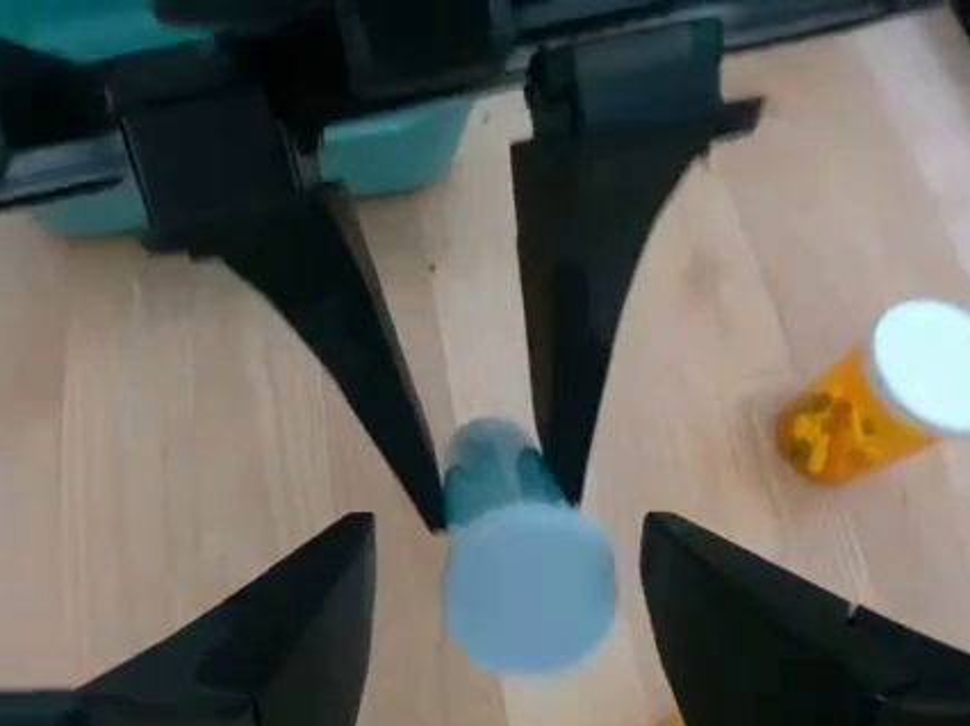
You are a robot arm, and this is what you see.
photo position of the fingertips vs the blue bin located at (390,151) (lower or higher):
lower
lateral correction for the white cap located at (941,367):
right
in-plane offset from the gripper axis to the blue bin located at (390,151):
0.028 metres left; 0.050 metres up
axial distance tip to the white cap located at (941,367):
0.120 metres
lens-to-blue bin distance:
0.273 metres
